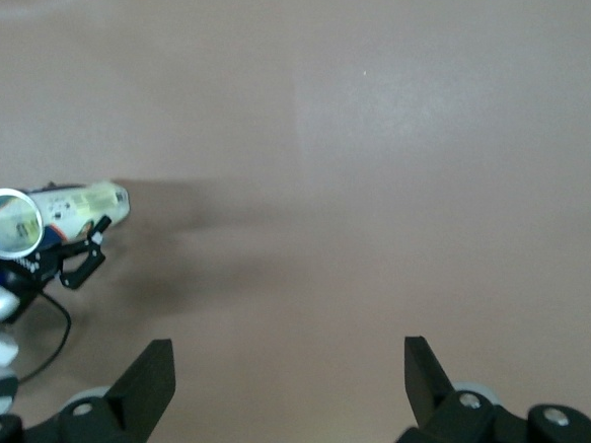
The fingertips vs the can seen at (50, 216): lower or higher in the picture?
Lower.
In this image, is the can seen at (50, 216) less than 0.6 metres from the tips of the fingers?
Yes.
